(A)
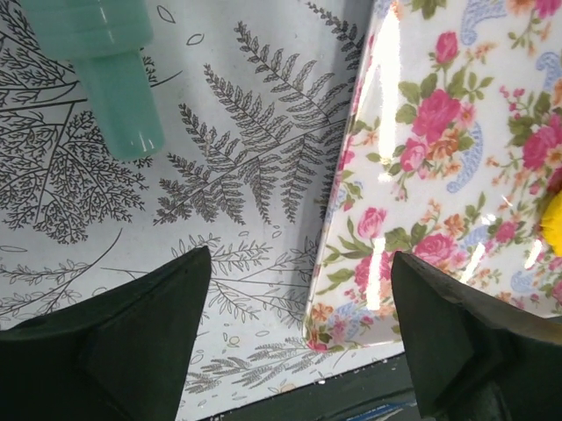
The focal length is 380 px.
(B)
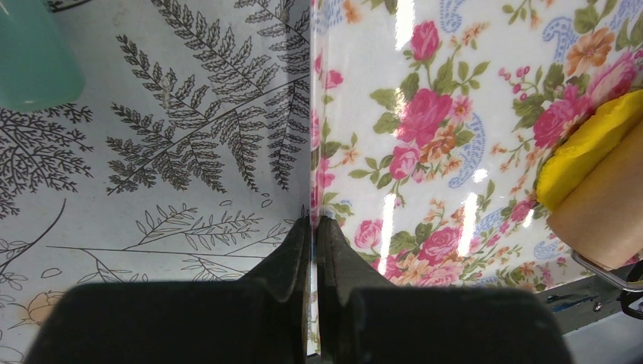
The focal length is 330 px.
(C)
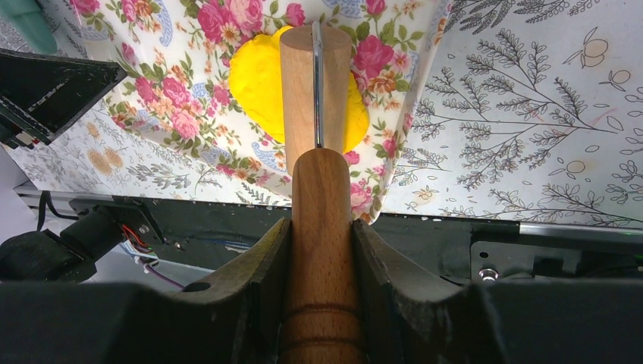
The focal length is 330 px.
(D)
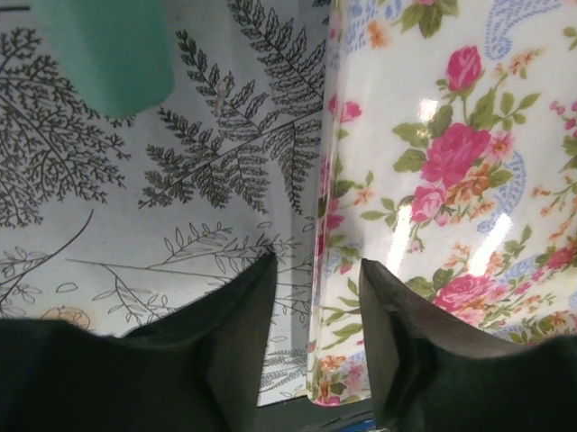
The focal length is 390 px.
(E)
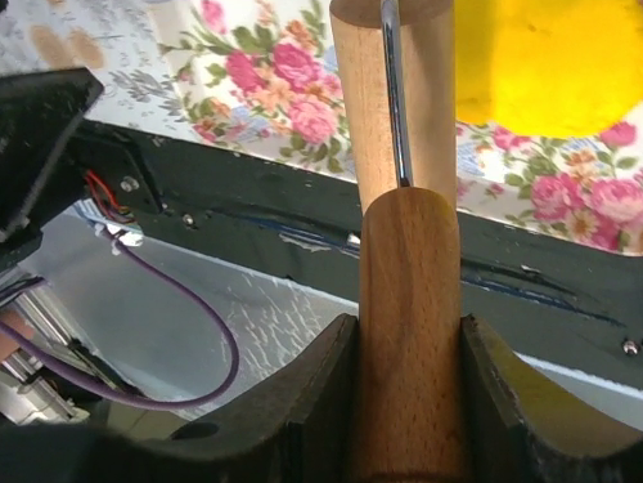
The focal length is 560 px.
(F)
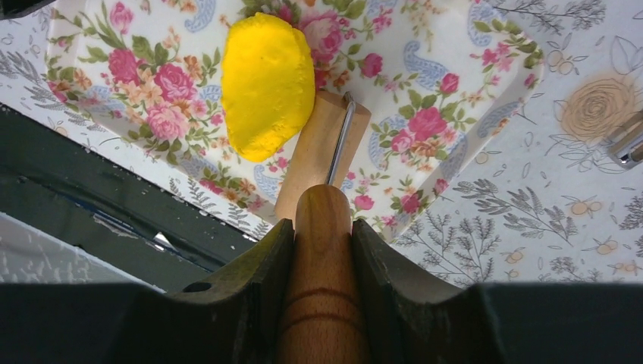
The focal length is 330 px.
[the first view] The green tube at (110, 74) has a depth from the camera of 116 mm.
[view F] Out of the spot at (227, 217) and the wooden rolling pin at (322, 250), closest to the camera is the wooden rolling pin at (322, 250).
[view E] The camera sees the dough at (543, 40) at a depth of 217 mm.
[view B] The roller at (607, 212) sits 165 mm from the camera.
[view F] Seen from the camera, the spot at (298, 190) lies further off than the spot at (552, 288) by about 184 mm.
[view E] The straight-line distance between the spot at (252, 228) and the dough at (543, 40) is 280 mm.
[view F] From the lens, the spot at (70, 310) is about 32 mm away.
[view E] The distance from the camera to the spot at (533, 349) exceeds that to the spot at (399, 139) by 185 mm.
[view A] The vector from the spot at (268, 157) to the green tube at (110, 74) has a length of 73 mm.
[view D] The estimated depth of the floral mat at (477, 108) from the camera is 124 mm.
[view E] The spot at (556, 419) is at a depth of 71 mm.
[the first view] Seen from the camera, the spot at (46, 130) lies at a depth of 142 mm.
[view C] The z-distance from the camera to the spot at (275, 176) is 306 mm.
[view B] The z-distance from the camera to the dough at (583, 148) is 169 mm.
